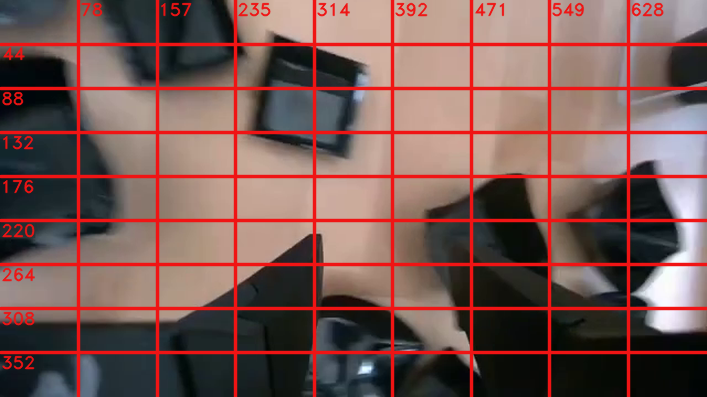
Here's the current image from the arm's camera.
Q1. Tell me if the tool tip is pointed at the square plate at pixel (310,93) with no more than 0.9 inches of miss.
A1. no

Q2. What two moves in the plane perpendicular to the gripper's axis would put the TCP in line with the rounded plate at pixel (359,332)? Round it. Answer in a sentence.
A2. The offset is 0 inches left and 4 inches down.

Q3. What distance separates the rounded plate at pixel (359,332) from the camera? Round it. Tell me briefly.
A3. Estimated at 8 inches.

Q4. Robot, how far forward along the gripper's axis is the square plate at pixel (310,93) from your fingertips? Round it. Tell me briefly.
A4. Looks like 5 inches.

